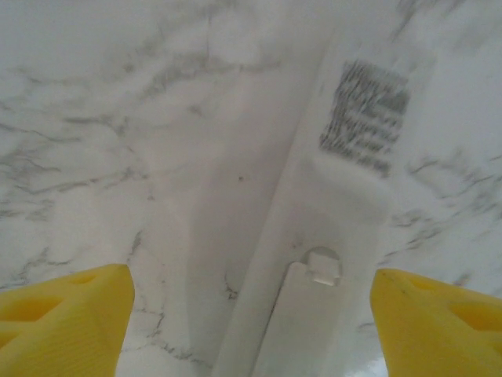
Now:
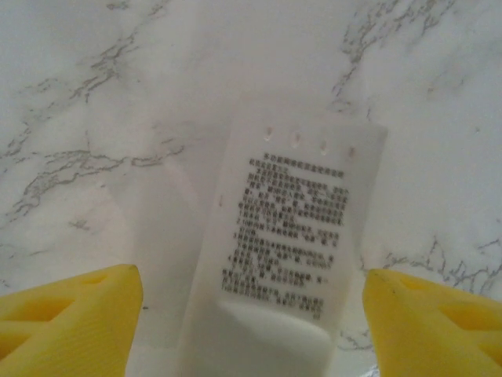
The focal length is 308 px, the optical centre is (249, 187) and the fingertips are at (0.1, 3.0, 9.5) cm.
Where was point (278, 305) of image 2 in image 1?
[358, 163]
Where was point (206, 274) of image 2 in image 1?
[308, 139]
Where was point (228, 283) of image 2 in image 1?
[325, 144]
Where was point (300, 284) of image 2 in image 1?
[376, 150]
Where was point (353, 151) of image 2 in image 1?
[415, 66]
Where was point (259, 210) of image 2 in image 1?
[349, 97]
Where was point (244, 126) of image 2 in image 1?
[341, 41]
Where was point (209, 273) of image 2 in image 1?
[311, 136]
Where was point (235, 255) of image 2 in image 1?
[331, 125]
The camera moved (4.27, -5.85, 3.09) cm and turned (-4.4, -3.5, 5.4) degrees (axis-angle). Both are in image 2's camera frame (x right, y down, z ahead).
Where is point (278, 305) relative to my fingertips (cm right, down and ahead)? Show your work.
Same point in image 1: (358, 163)
Lens distortion: small
With the camera's turn undone = (358, 163) rotated by (4.4, 3.5, -5.4) degrees = (377, 127)
Parallax in y = 127 - 305 = -178 px
Pixels from centre = 127 - 187 = -60 px
Depth = (focal length * move down - pixels from centre * move ahead) / parallax = (308 * (-5.85) - (-60) * 3.09) / (-178) = (-1801.8 - (-185.4)) / (-178) = -1616.4 / (-178) = 9.1 cm
Right of the camera = (x - centre x) * depth / focal length = (278 - 249) * 9.1 / 308 = 0.9 cm
Down from the camera = (y - centre y) * depth / focal length = (305 - 187) * 9.1 / 308 = 3.5 cm
From the fingertips = (right, down, depth) - fingertips = (0.9, 3.5, 9.1) - (0.1, 3.0, 9.5) = (0.8, 0.5, -0.4) cm
Between the fingers? yes
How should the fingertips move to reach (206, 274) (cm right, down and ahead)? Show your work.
Same point in image 1: (308, 139)
Lens distortion: small
With the camera's turn undone = (308, 139) rotated by (4.4, 3.5, -5.4) degrees = (323, 107)
Parallax in y = 107 - 274 = -167 px
Pixels from centre = 107 - 187 = -80 px
Depth = (focal length * move down - pixels from centre * move ahead) / parallax = (308 * (-5.85) - (-80) * 3.09) / (-167) = (-1801.8 - (-247.2)) / (-167) = -1554.6 / (-167) = 9.3 cm
Right of the camera = (x - centre x) * depth / focal length = (206 - 249) * 9.3 / 308 = -1.3 cm
Down from the camera = (y - centre y) * depth / focal length = (274 - 187) * 9.3 / 308 = 2.6 cm
From the fingertips = (right, down, depth) - fingertips = (-1.3, 2.6, 9.3) - (0.1, 3.0, 9.5) = (-1.4, -0.4, -0.2) cm
Between the fingers? yes
